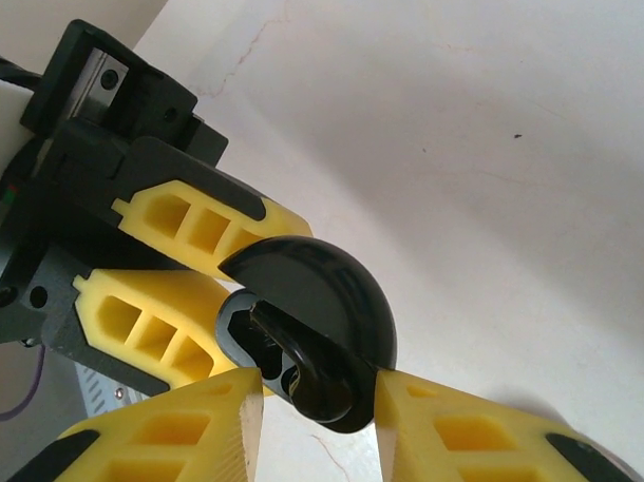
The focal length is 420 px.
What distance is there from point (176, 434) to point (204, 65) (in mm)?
423

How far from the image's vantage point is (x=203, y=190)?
0.11 meters

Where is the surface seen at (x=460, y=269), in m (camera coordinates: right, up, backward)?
(0.079, -0.016, -0.236)

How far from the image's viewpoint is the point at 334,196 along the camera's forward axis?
0.968 ft

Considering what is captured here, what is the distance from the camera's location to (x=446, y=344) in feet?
0.76

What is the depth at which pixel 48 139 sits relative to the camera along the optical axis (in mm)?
113

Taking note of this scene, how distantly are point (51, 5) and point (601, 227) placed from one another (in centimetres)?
61.9

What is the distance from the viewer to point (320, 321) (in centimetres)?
8.9

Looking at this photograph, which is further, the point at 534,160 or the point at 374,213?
the point at 374,213

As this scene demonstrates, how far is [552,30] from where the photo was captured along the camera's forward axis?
242mm

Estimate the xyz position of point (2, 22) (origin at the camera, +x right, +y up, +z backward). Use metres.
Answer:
(-0.381, 0.261, -0.479)

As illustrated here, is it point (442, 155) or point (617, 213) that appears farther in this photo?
point (442, 155)

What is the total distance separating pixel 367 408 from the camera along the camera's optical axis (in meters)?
0.09

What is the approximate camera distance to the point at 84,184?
0.11m

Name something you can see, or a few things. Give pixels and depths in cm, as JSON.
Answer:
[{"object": "apparent black earbud", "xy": [284, 355], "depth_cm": 10.6}]

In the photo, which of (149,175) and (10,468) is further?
(10,468)

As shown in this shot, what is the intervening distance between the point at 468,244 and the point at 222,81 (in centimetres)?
28.9

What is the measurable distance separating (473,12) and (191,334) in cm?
27.5
